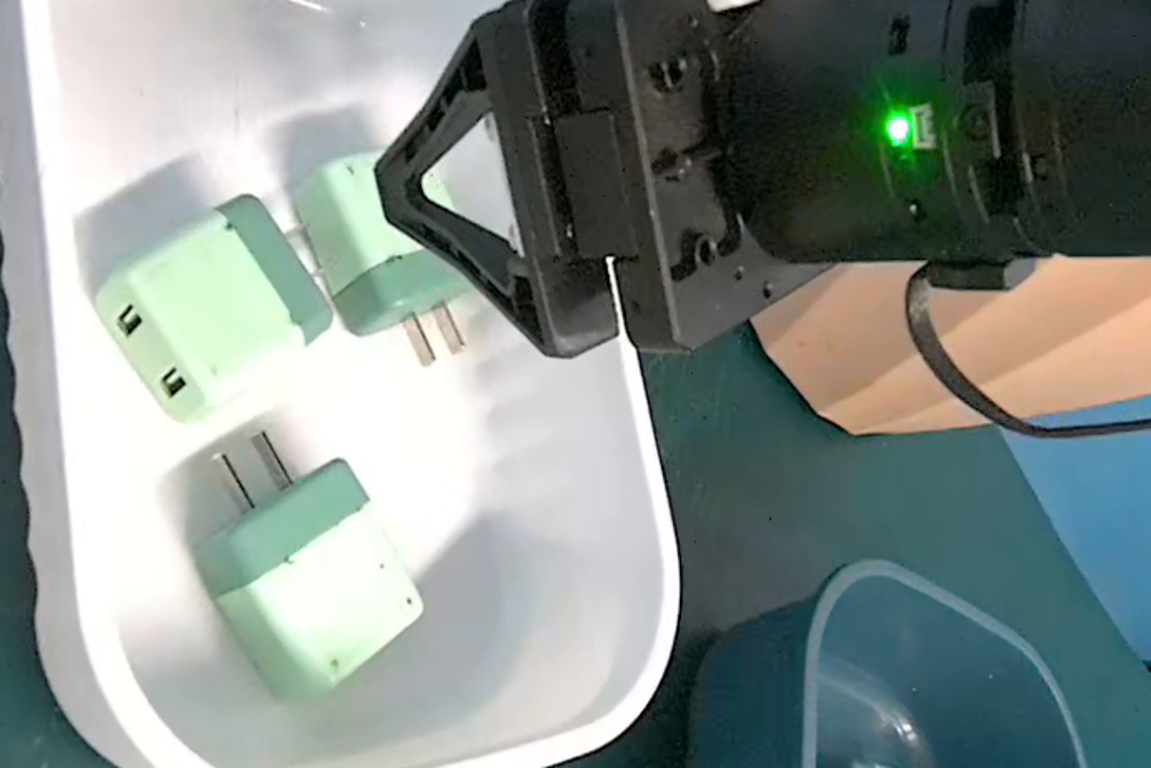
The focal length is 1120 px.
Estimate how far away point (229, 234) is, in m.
0.287
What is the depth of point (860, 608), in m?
0.400
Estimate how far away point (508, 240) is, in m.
0.259
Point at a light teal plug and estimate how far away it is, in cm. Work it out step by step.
Pixel: (207, 307)
Opposite edges: (133, 367), (296, 258)
Apparent span = sqrt((296 - 133)^2 + (367 - 258)^2) = 196 px
True span: about 4.8 cm
Depth = focal length * true span / apparent span = 1120 * 4.8 / 196 = 27.4 cm
